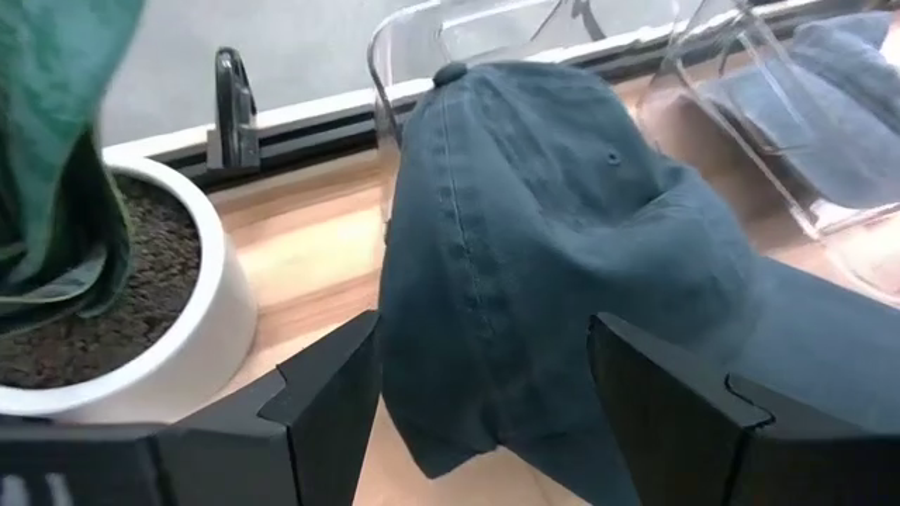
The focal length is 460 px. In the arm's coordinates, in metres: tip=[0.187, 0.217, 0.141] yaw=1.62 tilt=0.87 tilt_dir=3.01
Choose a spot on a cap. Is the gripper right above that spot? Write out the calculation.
Cap: pixel (557, 226)
Going straight down, the gripper lands at: (467, 368)
Gap right in the image ≈ 0.026 m
Gap up in the image ≈ 0.042 m
Image right, in the arm's axes = (cos(yaw), sin(yaw)) = (cos(1.62), sin(1.62)) = (-0.049, 0.999)
Image up, in the arm's axes = (-sin(yaw), cos(yaw)) = (-0.999, -0.049)
Move = gap right * image right + gap up * image up = 0.026 * (-0.049, 0.999) + 0.042 * (-0.999, -0.049) = (-0.043, 0.024) m
Goal = tip + move = (0.187, 0.217) + (-0.043, 0.024) = (0.144, 0.241) m
Distance to move = sqrt((-0.043)^2 + 0.024^2) = 0.049 m
Lined up (within 0.02 m)? 0.049 >= 0.02, so no
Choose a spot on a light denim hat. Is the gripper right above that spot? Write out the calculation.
Light denim hat: pixel (817, 100)
Going straight down, the gripper lands at: (467, 368)
Gap right in the image ≈ 0.234 m
Gap up in the image ≈ 0.185 m
Image right, in the arm's axes = (cos(yaw), sin(yaw)) = (cos(1.62), sin(1.62)) = (-0.049, 0.999)
Image up, in the arm's axes = (-sin(yaw), cos(yaw)) = (-0.999, -0.049)
Move = gap right * image right + gap up * image up = 0.234 * (-0.049, 0.999) + 0.185 * (-0.999, -0.049) = (-0.196, 0.225) m
Goal = tip + move = (0.187, 0.217) + (-0.196, 0.225) = (-0.009, 0.442) m
Distance to move = sqrt((-0.196)^2 + 0.225^2) = 0.298 m
Lined up (within 0.02 m)? 0.298 >= 0.02, so no
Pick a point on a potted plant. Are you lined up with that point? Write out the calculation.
Potted plant: pixel (130, 308)
Going straight down, the gripper lands at: (467, 368)
Gap right in the image ≈ -0.114 m
Gap up in the image ≈ 0.026 m
Image right, in the arm's axes = (cos(yaw), sin(yaw)) = (cos(1.62), sin(1.62)) = (-0.049, 0.999)
Image up, in the arm's axes = (-sin(yaw), cos(yaw)) = (-0.999, -0.049)
Move = gap right * image right + gap up * image up = -0.114 * (-0.049, 0.999) + 0.026 * (-0.999, -0.049) = (-0.020, -0.115) m
Goal = tip + move = (0.187, 0.217) + (-0.020, -0.115) = (0.167, 0.102) m
Distance to move = sqrt((-0.020)^2 + (-0.115)^2) = 0.117 m
Lined up (within 0.02 m)? 0.117 >= 0.02, so no
